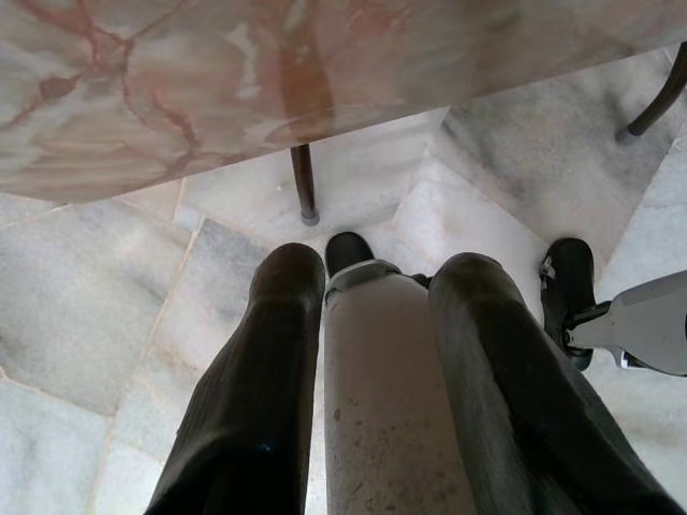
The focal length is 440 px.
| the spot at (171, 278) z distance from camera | 637mm |
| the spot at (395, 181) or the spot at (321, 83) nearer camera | the spot at (321, 83) |
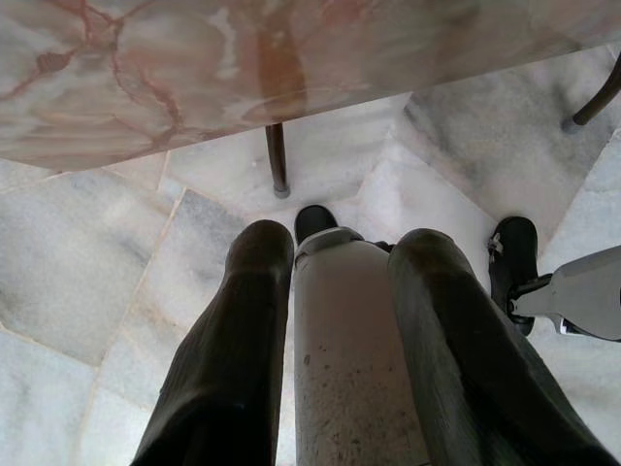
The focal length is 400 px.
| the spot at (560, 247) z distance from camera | 637mm |
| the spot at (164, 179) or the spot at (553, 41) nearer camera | the spot at (553, 41) |
